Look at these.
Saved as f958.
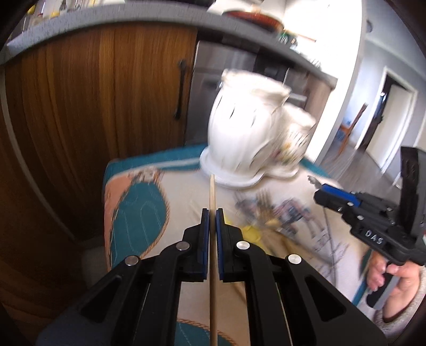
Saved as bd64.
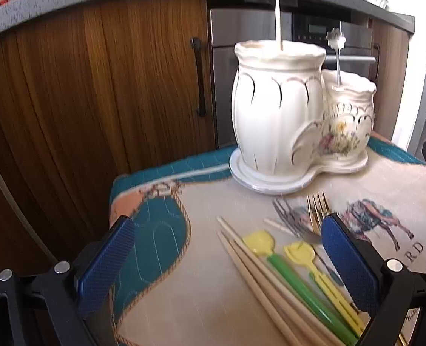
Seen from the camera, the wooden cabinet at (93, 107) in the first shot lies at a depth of twenty-six centimetres.
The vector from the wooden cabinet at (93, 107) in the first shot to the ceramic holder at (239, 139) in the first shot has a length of thirty-one centimetres.
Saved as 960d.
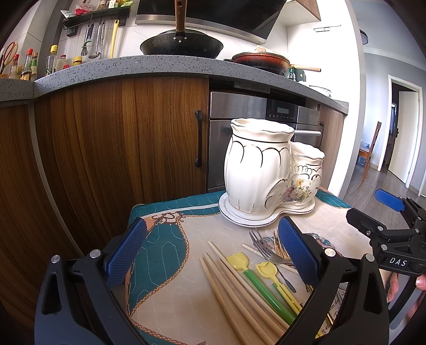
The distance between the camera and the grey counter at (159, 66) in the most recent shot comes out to twenty-eight centimetres.
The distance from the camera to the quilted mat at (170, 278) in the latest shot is fifteen centimetres.
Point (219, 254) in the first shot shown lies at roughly eight centimetres from the camera.
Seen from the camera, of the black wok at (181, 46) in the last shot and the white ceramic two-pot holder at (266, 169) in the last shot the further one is the black wok.
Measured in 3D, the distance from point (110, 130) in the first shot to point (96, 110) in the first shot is six centimetres.
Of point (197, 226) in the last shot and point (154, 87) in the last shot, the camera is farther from point (154, 87) in the last shot.
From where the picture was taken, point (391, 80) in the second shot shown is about seventy-two centimetres away.
